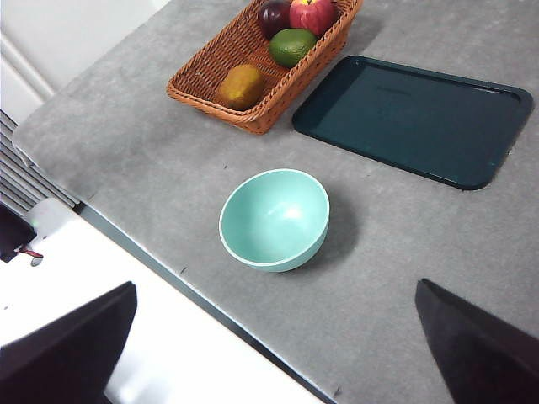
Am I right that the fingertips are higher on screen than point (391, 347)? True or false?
True.

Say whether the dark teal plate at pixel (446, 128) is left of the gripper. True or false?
false

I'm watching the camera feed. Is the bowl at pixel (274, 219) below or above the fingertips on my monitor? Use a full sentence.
The bowl at pixel (274, 219) appears above the fingertips in the photo.

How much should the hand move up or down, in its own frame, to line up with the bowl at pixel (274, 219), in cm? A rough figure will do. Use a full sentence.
The up/down move of the end effector in its own frame that lines it up with the bowl at pixel (274, 219) is 11 centimetres down.

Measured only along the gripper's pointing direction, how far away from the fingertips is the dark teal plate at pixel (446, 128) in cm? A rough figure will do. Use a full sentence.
The gripper's remaining advance to be level with the dark teal plate at pixel (446, 128) is 36 centimetres.

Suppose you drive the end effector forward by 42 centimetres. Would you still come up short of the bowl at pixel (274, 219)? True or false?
false

